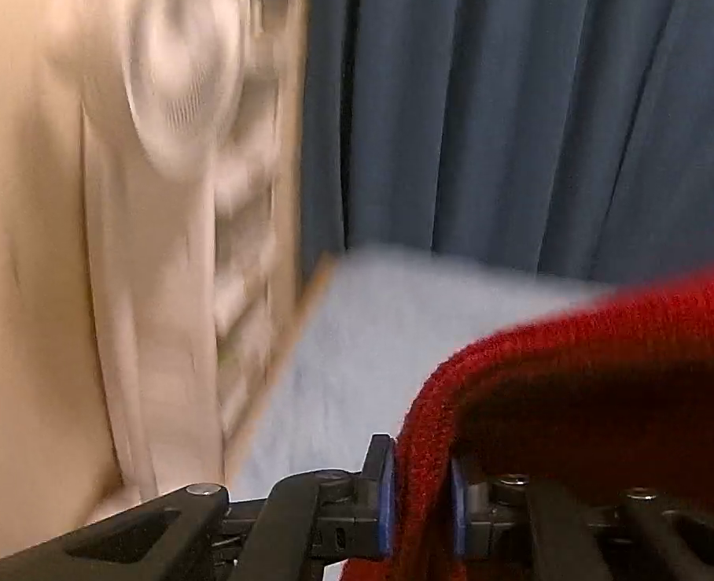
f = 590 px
what is distance between the spot at pixel column 89, row 487 and the spot at pixel column 345, row 156
Options: 3.16 m | 0.92 m | 1.71 m | 0.50 m
0.92 m
Along the viewing direction, how far away is the spot at pixel column 554, row 302?
Options: 0.62 m | 4.89 m | 2.46 m | 1.24 m
1.24 m
Please identify which of the spot at pixel column 89, row 487 and the spot at pixel column 407, row 120 is nearest the camera.
Options: the spot at pixel column 89, row 487 | the spot at pixel column 407, row 120
the spot at pixel column 89, row 487
At what distance from the camera does the spot at pixel column 669, row 62 appear?
Options: 0.33 m | 1.13 m | 0.61 m | 2.12 m
1.13 m
How far does the spot at pixel column 345, row 156 lie from the point of view of this shot?
Options: 0.75 m | 1.34 m
1.34 m
